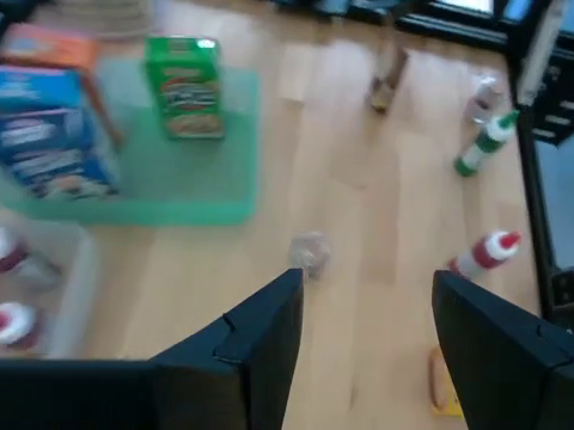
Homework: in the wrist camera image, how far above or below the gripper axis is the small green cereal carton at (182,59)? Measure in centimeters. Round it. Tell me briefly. 7 centimeters up in the wrist view.
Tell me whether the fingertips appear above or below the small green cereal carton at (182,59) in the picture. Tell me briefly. In the picture, the fingertips are below the small green cereal carton at (182,59).
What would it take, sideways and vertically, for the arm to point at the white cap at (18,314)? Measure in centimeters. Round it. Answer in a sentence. The move is 25 centimeters to the left and 11 centimeters down.
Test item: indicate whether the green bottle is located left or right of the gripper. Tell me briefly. That's right.
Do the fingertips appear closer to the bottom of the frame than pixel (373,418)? No.
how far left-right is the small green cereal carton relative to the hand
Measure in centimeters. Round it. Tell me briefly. Probably 16 centimeters to the left.
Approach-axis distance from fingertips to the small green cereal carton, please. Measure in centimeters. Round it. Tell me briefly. It's 32 centimeters.
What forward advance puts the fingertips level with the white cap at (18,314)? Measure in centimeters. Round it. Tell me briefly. I'd say 15 centimeters.
